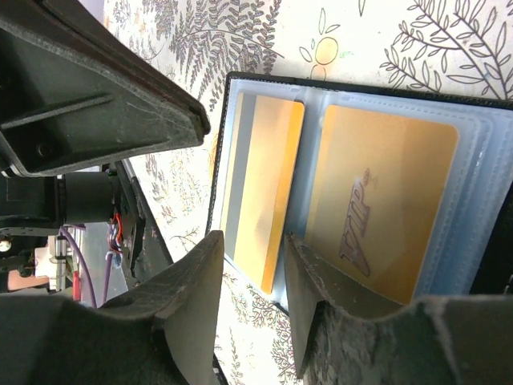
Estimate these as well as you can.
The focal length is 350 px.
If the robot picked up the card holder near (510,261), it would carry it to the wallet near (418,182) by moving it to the left in the frame.
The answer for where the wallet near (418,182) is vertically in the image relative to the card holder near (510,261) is up.
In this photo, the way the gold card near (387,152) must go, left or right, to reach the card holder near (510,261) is right.
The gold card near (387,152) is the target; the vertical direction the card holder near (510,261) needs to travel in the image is up.
